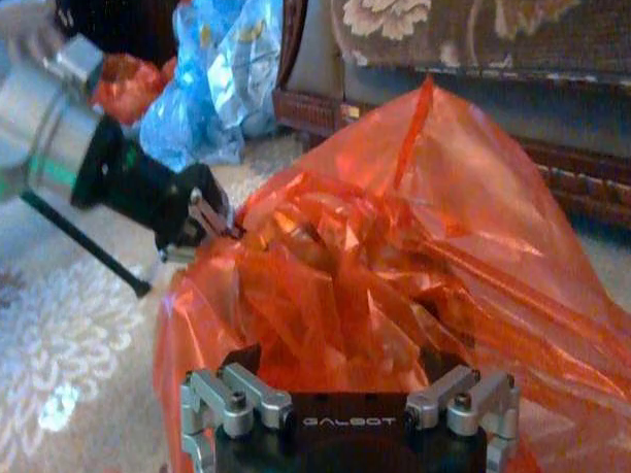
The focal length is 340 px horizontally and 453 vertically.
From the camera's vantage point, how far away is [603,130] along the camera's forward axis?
0.53 metres

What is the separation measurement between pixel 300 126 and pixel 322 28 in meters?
0.23

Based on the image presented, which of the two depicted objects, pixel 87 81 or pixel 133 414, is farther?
pixel 133 414

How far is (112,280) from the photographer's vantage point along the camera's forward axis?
808 mm

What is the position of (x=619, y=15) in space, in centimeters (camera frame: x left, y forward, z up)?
(-37.5, 41.1, 20.4)

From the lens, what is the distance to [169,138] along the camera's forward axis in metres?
1.12

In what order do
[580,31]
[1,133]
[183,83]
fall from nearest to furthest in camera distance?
[1,133], [580,31], [183,83]

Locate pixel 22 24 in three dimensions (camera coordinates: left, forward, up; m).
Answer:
(1.158, 1.353, 0.629)

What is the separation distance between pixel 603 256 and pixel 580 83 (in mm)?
300

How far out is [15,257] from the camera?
94.6cm

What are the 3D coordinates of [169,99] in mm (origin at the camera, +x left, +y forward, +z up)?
(485, 1128, 342)

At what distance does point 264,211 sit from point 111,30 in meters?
2.08

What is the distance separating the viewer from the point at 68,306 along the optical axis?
2.521 feet

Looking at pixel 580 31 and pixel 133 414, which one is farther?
pixel 133 414

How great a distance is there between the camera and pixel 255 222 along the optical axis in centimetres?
32.4

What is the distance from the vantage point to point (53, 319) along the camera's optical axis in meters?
0.74

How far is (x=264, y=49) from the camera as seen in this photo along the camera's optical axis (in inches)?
41.54

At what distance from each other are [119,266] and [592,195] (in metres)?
0.91

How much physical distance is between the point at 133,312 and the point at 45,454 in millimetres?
238

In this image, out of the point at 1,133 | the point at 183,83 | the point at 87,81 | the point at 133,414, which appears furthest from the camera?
the point at 183,83

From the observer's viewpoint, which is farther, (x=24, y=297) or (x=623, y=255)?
(x=24, y=297)

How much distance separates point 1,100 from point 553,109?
2.350 feet

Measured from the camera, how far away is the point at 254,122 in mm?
1111
